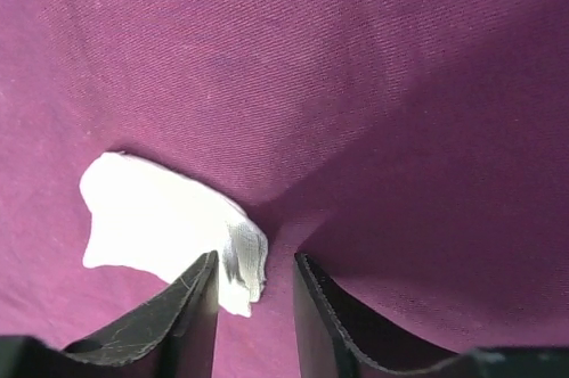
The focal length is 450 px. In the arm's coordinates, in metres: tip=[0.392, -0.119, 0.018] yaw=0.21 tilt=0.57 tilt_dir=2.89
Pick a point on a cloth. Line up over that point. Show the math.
Cloth: pixel (156, 219)
Where the gripper would land: (256, 261)
Error right in the image ≈ -0.040 m
Error up in the image ≈ 0.003 m
Image right, in the arm's axes = (cos(yaw), sin(yaw)) = (cos(0.21), sin(0.21)) = (0.978, 0.208)
Image up, in the arm's axes = (-sin(yaw), cos(yaw)) = (-0.208, 0.978)
Move = error right * image right + error up * image up = -0.040 * (0.978, 0.208) + 0.003 * (-0.208, 0.978) = (-0.040, -0.005) m
Goal = tip + move = (0.392, -0.119) + (-0.040, -0.005) = (0.352, -0.124) m
Length of the move = sqrt((-0.040)^2 + (-0.005)^2) = 0.040 m
Lined up already (within 0.02 m)? 0.040 >= 0.02, so no
